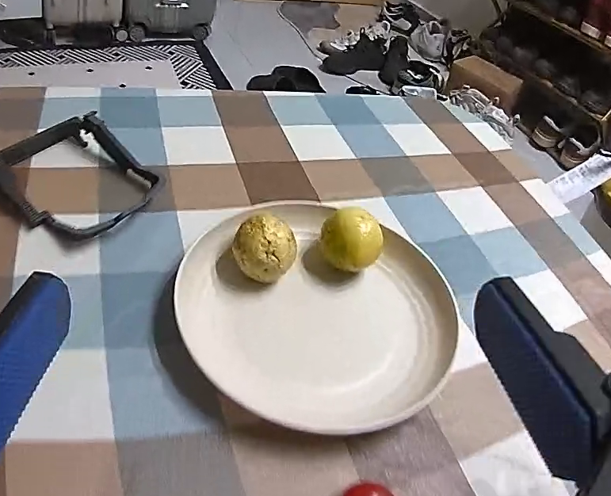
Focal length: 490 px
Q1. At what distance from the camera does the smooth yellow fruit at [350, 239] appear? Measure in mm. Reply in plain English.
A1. Estimated at 359 millimetres.

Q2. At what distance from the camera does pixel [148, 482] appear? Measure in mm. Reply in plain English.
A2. It's about 245 millimetres away.

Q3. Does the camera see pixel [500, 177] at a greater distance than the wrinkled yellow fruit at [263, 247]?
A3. Yes

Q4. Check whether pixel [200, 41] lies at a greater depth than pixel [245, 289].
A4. Yes

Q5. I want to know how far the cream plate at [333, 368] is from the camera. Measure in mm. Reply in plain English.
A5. I'd say 326 millimetres.

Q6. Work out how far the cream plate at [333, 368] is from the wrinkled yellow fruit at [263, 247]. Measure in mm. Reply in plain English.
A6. Around 97 millimetres.

